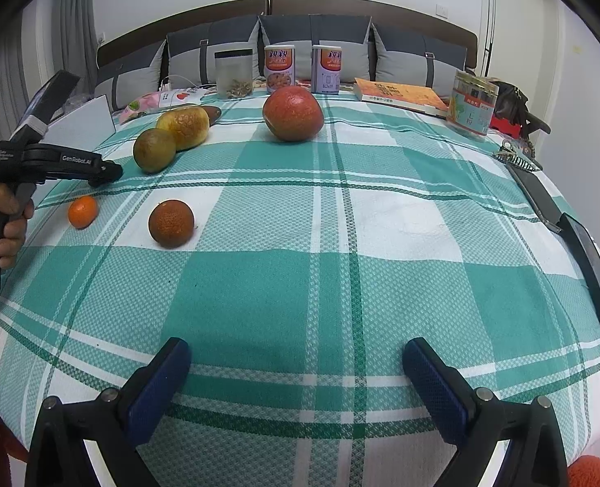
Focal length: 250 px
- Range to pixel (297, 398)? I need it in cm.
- around 9.0 centimetres
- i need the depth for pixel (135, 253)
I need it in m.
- around 0.149 metres
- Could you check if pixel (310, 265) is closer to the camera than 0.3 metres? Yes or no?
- yes
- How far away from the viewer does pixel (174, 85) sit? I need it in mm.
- around 1085 millimetres
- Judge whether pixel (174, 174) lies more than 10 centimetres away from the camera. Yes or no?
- yes
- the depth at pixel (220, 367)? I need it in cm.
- around 9.9 centimetres
